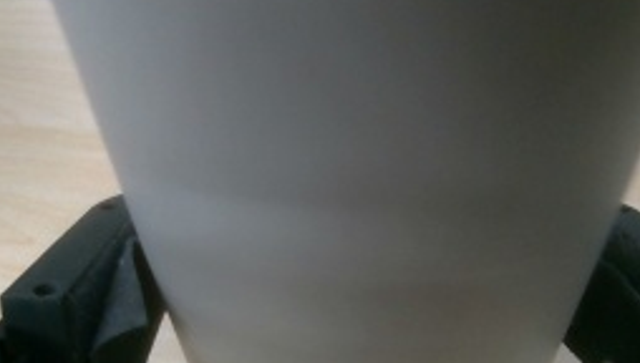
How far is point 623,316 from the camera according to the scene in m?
0.075

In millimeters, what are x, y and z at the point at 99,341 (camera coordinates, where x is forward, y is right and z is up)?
(66, -27, -19)

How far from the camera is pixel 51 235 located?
0.163m

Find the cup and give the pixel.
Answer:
[379,134]

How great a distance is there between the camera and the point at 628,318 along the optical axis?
0.074 metres

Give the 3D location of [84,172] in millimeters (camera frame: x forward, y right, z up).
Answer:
(181, -79, 3)

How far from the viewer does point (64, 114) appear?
206mm

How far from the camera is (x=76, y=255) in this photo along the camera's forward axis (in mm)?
72

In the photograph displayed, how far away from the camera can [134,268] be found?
2.94 inches

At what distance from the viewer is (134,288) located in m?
0.072

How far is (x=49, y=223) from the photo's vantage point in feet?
0.545
